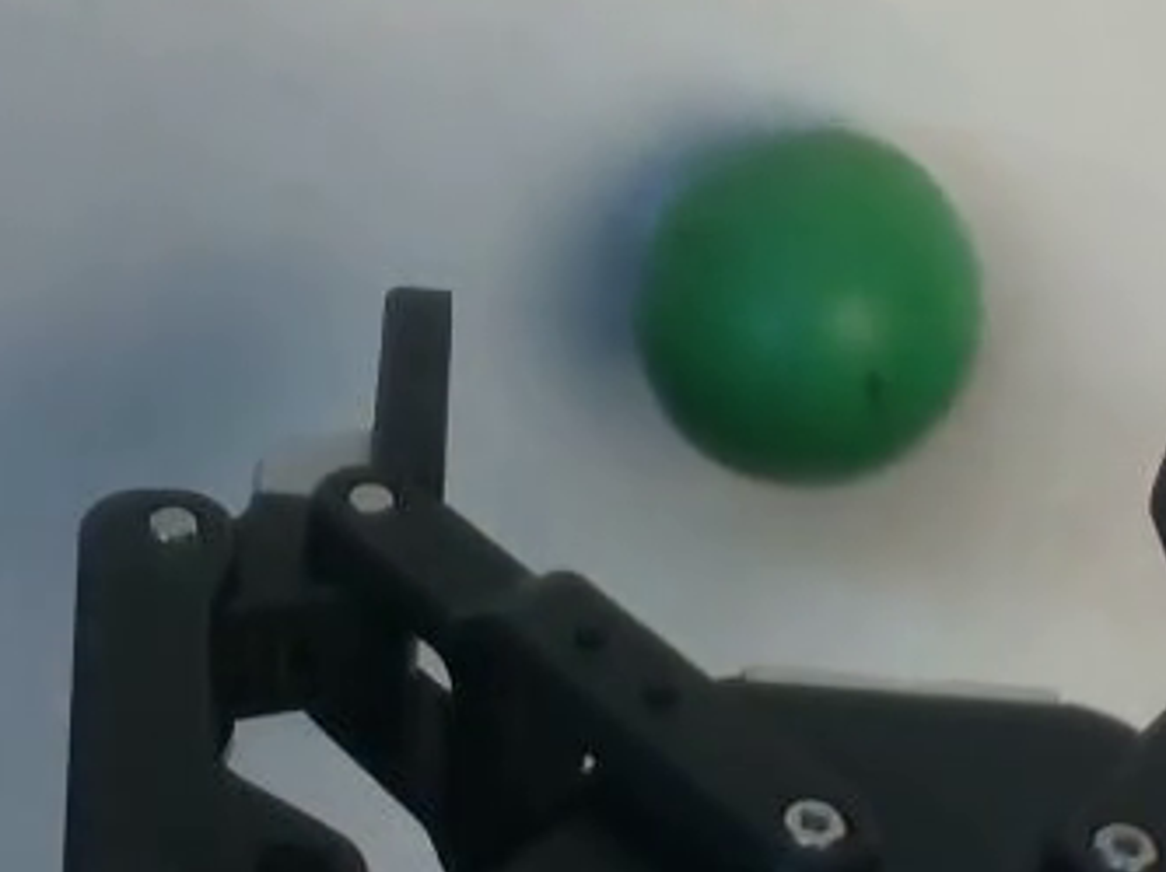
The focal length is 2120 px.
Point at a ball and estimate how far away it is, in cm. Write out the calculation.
Location: (807, 299)
Edges: (807, 127), (807, 481)
Apparent span = 481 − 127 = 354 px
Physical span ≈ 4.3 cm
Depth = focal length × physical span ÷ apparent span = 2120 × 4.3 ÷ 354 = 25.8 cm
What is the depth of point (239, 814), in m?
0.15
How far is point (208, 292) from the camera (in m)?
0.29
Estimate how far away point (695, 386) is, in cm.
25.7
